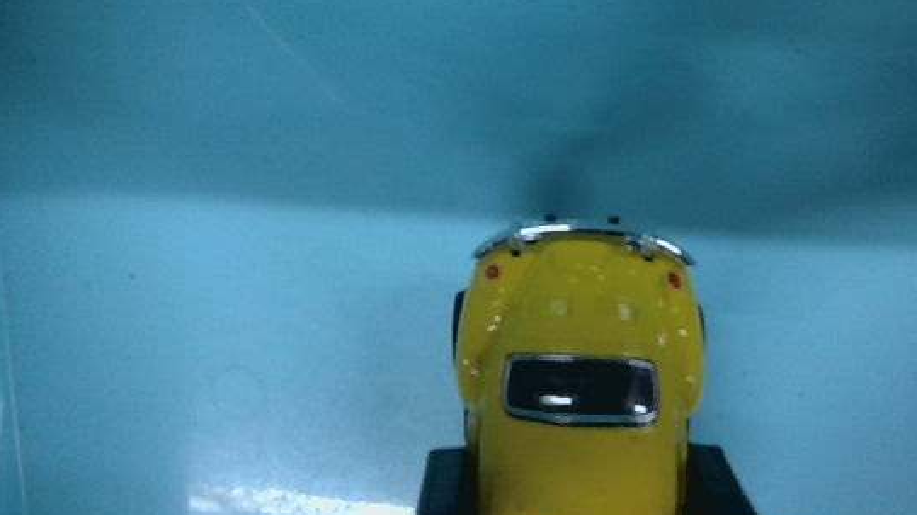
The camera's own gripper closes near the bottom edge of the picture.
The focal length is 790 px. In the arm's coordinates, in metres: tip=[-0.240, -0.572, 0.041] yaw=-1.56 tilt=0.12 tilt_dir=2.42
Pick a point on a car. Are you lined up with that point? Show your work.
Car: pixel (577, 323)
Spot straight below the gripper: (575, 498)
Error right in the image ≈ 0.000 m
Error up in the image ≈ 0.042 m
Image right, in the arm's axes = (cos(yaw), sin(yaw)) = (cos(-1.56), sin(-1.56)) = (0.011, -1.000)
Image up, in the arm's axes = (-sin(yaw), cos(yaw)) = (1.000, 0.011)
Move = error right × image right + error up × image up = 0.000 × (0.011, -1.000) + 0.042 × (1.000, 0.011) = (0.042, 0.000) m
New position = tip + move = (-0.240, -0.572) + (0.042, 0.000) = (-0.198, -0.572) m
Distance to move = √(0.042² + 0.000²) = 0.042 m
Lined up (within 0.02 m)? 0.042 ≥ 0.02, so no
